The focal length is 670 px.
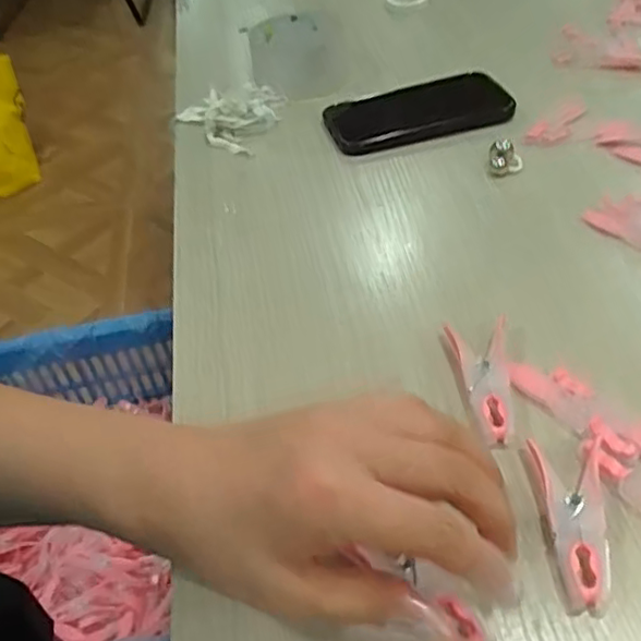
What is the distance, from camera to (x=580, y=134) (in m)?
0.523

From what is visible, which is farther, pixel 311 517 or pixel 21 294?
pixel 21 294

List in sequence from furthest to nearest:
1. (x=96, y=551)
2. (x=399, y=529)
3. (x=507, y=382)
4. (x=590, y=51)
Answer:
(x=96, y=551) → (x=590, y=51) → (x=507, y=382) → (x=399, y=529)

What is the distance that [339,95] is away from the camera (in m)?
0.565

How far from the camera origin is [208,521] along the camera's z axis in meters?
0.241

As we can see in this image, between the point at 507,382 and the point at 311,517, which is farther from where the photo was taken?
the point at 507,382

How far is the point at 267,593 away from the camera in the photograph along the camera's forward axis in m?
0.232

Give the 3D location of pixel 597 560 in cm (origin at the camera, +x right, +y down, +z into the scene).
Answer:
(11.5, 10.0, 27.8)

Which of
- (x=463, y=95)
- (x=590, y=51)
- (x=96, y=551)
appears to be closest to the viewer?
(x=463, y=95)

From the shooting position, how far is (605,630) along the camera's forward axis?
0.867 ft

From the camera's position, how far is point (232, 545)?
23.6 cm

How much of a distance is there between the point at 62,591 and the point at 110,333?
31.0 centimetres

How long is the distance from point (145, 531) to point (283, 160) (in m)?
0.360

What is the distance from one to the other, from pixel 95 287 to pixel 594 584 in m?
1.315

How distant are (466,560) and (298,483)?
0.062m

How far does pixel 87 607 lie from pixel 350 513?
653mm

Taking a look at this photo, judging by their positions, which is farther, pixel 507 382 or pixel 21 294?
pixel 21 294

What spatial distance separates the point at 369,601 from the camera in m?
0.231

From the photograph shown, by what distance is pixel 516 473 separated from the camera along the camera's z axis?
0.325 metres

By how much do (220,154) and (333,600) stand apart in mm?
387

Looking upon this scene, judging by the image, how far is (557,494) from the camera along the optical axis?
30.3 cm

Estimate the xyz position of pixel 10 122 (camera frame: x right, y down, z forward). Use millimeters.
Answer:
(-738, -471, 1596)

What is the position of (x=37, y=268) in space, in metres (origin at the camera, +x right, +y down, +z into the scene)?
(-0.613, -0.112, 1.454)
